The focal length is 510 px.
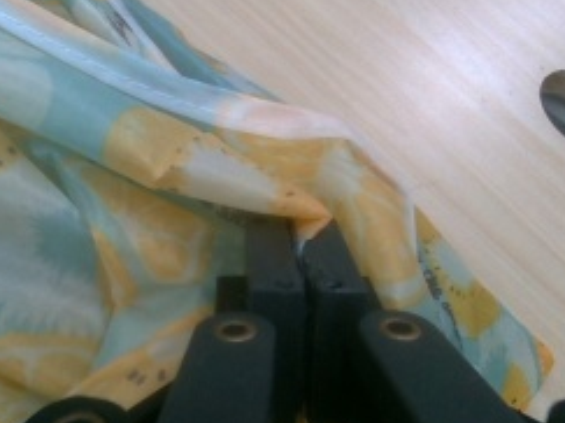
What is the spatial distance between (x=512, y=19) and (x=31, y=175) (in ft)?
0.884

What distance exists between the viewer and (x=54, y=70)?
8.5 cm

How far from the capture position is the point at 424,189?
0.216m

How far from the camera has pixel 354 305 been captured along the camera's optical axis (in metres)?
0.077

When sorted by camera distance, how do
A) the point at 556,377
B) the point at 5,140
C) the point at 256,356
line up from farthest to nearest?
the point at 556,377 → the point at 5,140 → the point at 256,356

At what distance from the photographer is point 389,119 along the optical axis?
0.227 metres

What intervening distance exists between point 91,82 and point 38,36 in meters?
0.013

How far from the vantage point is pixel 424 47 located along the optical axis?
0.829 feet

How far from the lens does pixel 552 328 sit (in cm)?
20.1

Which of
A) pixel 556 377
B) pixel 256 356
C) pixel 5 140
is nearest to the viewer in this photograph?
pixel 256 356

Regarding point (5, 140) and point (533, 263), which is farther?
point (533, 263)

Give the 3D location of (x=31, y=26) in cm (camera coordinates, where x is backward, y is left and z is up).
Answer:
(-8.7, 4.5, 3.3)

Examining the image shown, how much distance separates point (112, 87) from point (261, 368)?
5.7cm

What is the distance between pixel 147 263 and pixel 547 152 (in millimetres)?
213

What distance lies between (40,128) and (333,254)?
2.15 inches

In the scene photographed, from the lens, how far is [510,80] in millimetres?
256

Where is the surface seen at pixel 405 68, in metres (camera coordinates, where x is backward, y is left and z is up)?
(-0.243, -0.057, 0.067)

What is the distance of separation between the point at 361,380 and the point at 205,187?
0.040 meters

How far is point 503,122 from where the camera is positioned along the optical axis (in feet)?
0.796

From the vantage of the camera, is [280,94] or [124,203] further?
[280,94]

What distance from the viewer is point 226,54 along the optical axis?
8.73 inches

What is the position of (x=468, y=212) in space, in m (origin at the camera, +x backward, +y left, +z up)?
(-0.216, -0.076, -0.001)

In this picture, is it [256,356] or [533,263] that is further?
[533,263]
